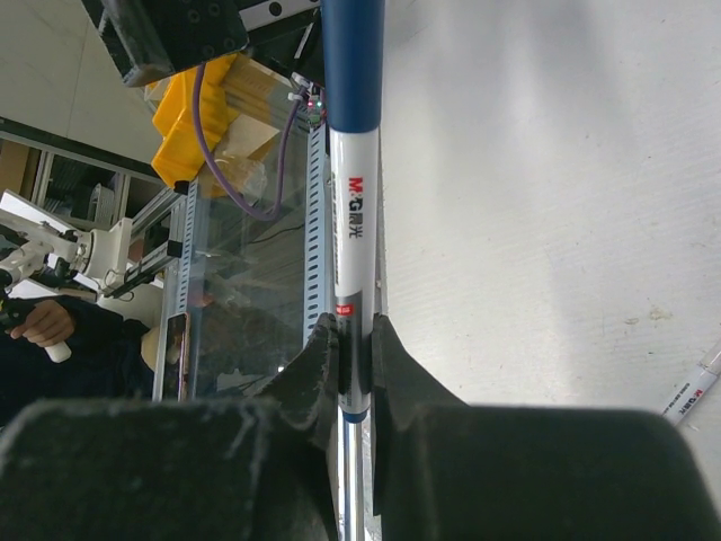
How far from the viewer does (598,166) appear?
0.276m

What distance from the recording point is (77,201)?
2551 millimetres

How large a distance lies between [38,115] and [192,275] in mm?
2102

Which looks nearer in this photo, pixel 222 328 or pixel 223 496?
pixel 223 496

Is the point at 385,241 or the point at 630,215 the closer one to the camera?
the point at 630,215

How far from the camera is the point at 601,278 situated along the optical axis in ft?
0.866

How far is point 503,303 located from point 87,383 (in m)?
0.988

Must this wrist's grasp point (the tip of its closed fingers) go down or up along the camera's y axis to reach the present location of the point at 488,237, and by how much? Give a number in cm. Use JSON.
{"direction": "up", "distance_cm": 4.5}

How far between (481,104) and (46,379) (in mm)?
1045

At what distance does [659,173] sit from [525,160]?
0.286ft

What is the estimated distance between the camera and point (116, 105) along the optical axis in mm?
2379

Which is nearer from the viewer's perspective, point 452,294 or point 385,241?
point 452,294

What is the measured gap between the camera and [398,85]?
1.417ft

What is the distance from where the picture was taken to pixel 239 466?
0.031 m

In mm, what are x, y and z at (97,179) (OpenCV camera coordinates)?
(-1545, -547, 2535)

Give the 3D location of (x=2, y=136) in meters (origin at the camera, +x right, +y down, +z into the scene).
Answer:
(-1.744, -0.663, 2.107)

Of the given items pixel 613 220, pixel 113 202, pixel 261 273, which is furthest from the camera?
pixel 113 202

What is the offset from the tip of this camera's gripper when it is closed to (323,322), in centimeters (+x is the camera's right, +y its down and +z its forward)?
(-1.0, -0.3, -1.5)

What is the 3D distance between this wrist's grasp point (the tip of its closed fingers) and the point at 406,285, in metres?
0.232

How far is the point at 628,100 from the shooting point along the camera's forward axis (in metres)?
0.270

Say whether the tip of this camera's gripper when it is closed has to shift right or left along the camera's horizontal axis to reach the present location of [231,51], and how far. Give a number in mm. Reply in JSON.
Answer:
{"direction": "left", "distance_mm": 61}

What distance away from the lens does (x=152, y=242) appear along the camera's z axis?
92.4 centimetres

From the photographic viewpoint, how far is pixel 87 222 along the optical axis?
2.386 m

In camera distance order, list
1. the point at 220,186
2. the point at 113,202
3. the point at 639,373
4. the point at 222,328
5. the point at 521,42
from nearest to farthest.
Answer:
1. the point at 639,373
2. the point at 521,42
3. the point at 222,328
4. the point at 220,186
5. the point at 113,202

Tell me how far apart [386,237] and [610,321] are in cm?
20.3

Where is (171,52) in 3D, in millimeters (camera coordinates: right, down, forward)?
(-88, -102, 200)

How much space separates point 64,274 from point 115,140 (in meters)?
1.756
